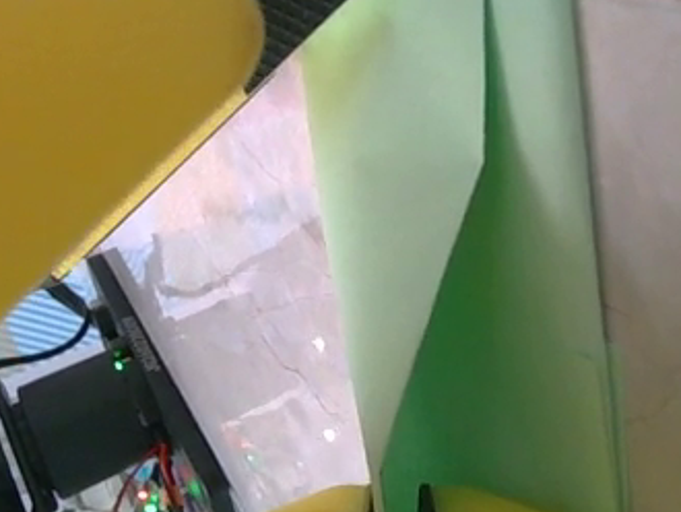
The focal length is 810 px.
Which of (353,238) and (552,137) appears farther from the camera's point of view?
(353,238)

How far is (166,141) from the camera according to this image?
0.04 m

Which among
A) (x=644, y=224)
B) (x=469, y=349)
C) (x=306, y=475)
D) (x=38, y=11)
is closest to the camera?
(x=38, y=11)

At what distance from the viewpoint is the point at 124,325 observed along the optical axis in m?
0.45

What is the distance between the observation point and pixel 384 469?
0.09 m

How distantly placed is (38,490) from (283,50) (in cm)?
37.1

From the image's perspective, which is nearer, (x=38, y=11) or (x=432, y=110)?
(x=38, y=11)

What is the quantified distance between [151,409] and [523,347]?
14.48 inches

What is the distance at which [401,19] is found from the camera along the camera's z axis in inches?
3.01

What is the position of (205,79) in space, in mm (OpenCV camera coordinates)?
(-7, -10, 45)

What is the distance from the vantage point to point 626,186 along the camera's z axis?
0.197 ft

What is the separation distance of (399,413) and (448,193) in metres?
0.03

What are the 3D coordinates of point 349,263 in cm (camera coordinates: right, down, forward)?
(0.1, 0.1, 9.9)

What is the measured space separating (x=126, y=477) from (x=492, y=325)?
0.42 metres

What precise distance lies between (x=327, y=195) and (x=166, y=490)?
1.218 feet

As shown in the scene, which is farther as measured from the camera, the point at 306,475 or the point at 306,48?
the point at 306,475

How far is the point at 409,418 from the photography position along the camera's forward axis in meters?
0.10

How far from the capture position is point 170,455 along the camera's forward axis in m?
0.44

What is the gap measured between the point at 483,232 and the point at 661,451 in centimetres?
2.5

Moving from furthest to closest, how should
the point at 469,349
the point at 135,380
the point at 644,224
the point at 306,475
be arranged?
the point at 135,380
the point at 306,475
the point at 469,349
the point at 644,224

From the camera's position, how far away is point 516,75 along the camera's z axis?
6.5cm

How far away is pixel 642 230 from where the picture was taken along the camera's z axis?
0.197ft

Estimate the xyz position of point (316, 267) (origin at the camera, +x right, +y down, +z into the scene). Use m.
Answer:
(-0.004, 0.002, 0.134)
